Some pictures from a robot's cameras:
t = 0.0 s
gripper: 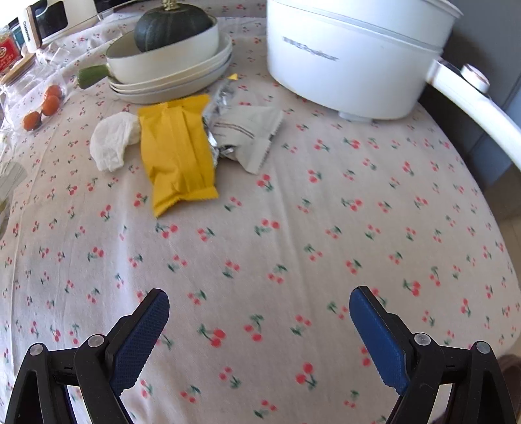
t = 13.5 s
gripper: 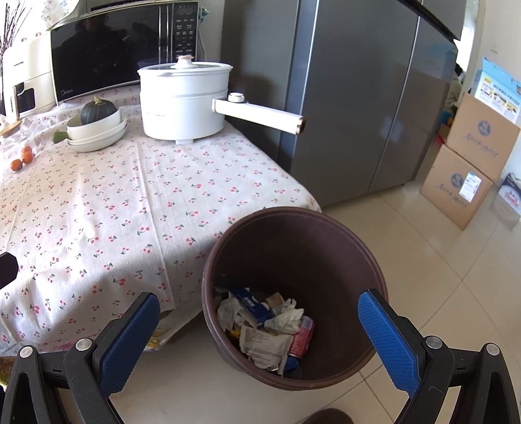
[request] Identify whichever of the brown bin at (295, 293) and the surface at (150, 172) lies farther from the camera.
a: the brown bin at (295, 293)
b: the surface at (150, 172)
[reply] a: the brown bin at (295, 293)
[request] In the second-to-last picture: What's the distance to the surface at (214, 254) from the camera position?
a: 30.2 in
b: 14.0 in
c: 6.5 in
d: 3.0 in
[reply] c: 6.5 in
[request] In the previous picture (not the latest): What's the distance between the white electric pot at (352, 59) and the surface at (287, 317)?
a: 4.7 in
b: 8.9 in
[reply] b: 8.9 in
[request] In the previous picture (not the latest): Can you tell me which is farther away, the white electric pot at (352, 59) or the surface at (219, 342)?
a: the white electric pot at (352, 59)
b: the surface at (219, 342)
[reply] a: the white electric pot at (352, 59)
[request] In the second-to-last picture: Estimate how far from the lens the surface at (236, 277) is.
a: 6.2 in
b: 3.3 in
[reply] a: 6.2 in
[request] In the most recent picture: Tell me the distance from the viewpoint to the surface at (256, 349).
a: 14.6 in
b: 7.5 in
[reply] a: 14.6 in
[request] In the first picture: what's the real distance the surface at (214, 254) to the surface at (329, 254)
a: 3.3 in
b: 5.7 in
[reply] a: 3.3 in
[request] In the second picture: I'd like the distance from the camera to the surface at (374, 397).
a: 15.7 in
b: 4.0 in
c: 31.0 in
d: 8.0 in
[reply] a: 15.7 in
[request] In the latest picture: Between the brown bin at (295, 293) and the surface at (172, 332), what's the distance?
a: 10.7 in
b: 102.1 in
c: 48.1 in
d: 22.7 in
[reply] a: 10.7 in
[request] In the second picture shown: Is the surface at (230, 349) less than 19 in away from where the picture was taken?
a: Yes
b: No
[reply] a: Yes
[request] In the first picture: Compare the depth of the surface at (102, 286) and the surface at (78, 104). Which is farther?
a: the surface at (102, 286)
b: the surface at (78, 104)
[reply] b: the surface at (78, 104)
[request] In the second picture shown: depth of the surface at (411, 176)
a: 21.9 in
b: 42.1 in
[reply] b: 42.1 in
